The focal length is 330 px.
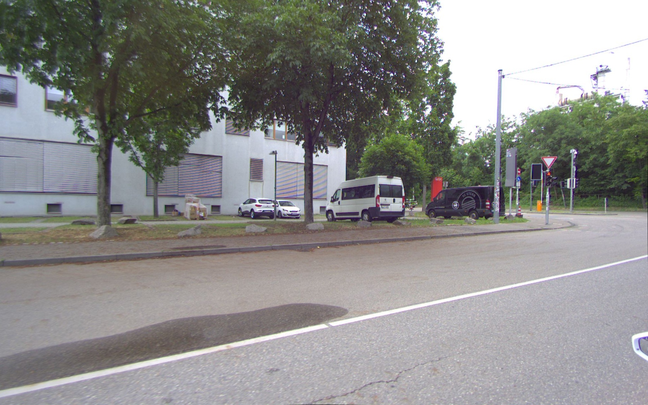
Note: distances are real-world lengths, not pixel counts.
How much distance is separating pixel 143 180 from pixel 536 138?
156 feet

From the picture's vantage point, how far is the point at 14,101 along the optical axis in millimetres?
21510

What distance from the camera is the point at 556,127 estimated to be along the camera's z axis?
40492mm

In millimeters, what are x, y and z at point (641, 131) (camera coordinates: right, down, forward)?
(33583, -7494, 35404)

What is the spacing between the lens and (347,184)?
63.0ft

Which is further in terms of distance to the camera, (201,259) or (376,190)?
(376,190)

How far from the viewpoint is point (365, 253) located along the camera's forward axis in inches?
356

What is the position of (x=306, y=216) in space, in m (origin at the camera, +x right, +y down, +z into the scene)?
(-0.91, 0.53, 15.38)

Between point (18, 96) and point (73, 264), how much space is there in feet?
73.6

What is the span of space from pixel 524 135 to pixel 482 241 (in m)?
40.3

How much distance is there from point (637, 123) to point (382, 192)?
109 ft

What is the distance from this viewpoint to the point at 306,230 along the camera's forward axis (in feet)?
42.8

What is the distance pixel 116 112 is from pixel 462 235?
14820 millimetres

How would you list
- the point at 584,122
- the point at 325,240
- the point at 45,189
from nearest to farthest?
the point at 325,240
the point at 45,189
the point at 584,122

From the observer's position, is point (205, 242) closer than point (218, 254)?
No

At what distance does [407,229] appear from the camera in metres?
14.3

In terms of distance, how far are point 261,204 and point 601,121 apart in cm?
3952

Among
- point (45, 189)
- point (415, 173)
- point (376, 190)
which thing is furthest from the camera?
point (45, 189)

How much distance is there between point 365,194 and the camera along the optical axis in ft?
58.3

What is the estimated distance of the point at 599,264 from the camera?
771 cm

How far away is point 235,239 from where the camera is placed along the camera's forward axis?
1026 cm

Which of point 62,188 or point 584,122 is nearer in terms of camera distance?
point 62,188

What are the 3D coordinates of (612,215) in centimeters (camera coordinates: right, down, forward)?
(2160, 79, 2512)
